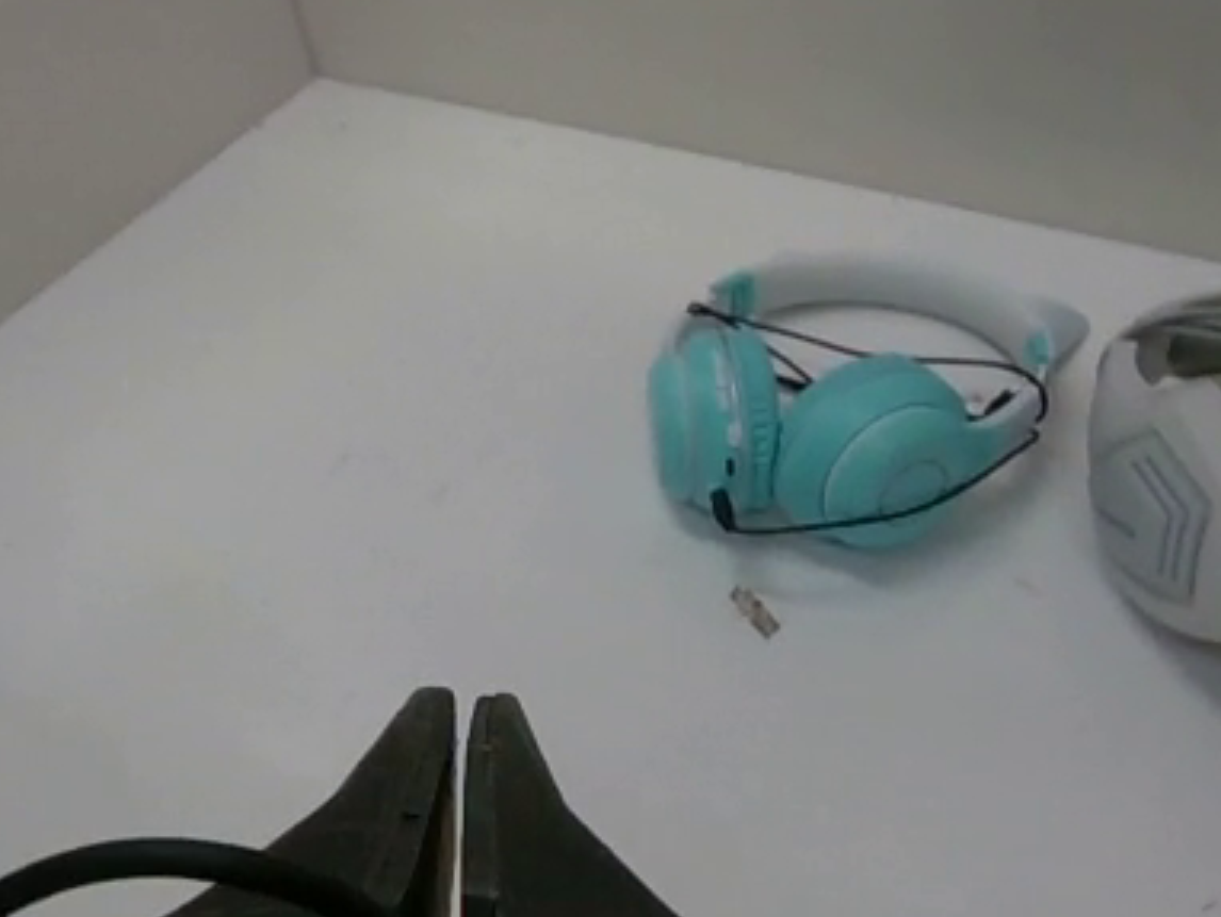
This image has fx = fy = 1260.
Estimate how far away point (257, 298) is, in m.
0.776
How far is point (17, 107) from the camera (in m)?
0.775
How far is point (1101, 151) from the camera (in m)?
0.639
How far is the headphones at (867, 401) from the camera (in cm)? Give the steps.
True size ≈ 17.2 cm
Endpoints: (650, 375), (1040, 422)
Size in pixels = √((1040 − 650)² + (422 − 375)²) = 393 px
Distance = focal length × true size / size in pixels = 1260 × 17.2 / 393 = 55.1 cm
